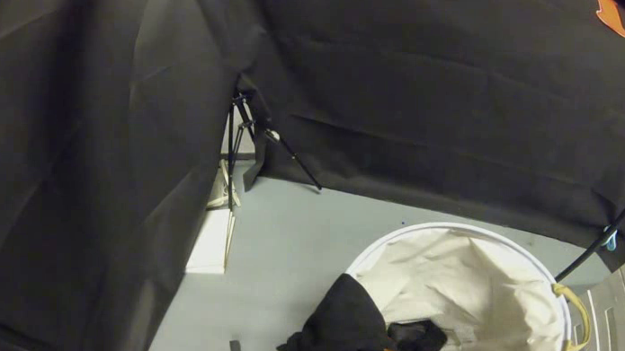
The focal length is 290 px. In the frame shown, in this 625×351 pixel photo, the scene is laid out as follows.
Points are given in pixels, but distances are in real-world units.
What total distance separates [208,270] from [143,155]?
15.92 inches

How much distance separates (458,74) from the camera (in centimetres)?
64.3

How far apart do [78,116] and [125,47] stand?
0.712 feet

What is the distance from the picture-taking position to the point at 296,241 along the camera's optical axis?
2.603ft

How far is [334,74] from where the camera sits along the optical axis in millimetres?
735

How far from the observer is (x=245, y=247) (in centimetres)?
78.5

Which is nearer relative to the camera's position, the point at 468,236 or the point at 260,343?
the point at 468,236

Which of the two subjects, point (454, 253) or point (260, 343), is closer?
point (454, 253)

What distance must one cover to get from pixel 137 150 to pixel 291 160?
45.5 centimetres

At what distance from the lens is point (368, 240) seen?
80.1 cm

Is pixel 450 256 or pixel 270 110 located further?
pixel 270 110

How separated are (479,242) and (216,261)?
667 millimetres

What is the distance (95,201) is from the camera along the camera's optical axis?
51.0 centimetres

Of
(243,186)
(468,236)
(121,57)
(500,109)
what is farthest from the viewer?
(243,186)

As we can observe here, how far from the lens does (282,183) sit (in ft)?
3.059

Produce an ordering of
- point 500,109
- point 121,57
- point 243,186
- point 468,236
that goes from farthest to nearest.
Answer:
point 243,186 → point 500,109 → point 121,57 → point 468,236

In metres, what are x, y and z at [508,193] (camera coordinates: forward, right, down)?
(0.799, 0.649, 0.028)

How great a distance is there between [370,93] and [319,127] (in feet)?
0.631

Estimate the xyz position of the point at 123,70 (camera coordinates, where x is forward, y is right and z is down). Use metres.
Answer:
(0.525, -0.421, -0.309)

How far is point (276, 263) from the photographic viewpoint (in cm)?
74.9

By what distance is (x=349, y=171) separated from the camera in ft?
2.991

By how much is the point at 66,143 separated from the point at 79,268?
32.0cm

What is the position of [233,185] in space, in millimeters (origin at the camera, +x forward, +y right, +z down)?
(860, -242, 29)
